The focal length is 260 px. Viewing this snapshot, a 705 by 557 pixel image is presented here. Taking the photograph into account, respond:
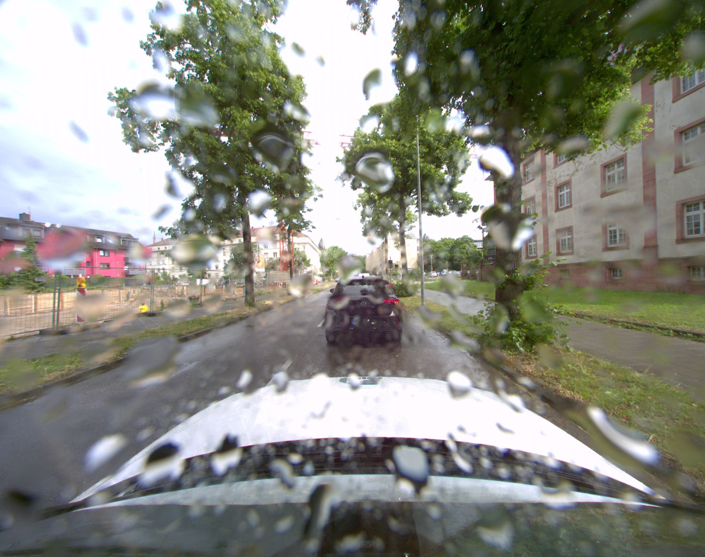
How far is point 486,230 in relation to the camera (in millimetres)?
5293

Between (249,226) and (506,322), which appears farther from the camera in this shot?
(249,226)

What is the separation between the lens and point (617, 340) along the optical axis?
200 inches

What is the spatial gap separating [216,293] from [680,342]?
2729 inches

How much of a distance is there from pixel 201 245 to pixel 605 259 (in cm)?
2242

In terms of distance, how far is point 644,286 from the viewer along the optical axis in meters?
14.1

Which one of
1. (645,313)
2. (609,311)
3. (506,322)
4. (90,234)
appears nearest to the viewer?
(506,322)

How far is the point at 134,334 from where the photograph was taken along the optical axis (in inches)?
285

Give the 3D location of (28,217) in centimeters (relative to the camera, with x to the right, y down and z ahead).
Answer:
(-6235, -1119, 4993)

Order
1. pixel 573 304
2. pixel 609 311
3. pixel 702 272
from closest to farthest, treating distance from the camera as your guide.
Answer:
pixel 609 311 < pixel 573 304 < pixel 702 272

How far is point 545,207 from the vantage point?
2135 cm

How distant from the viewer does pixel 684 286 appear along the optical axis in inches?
486

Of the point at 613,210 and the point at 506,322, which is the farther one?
the point at 613,210

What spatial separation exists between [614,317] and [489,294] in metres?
4.05

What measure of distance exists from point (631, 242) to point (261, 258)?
3107cm

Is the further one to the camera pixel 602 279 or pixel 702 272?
pixel 602 279

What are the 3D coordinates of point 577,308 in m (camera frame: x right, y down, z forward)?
(6.73, 0.95, 8.06)

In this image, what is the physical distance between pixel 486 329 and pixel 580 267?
18.1m

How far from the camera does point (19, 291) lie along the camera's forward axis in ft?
115

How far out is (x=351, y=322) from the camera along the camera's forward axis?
546 cm

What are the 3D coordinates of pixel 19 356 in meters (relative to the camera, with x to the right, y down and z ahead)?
(-6.85, 1.60, 5.36)

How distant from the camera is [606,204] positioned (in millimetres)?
16064

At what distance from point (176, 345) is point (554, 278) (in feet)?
79.9
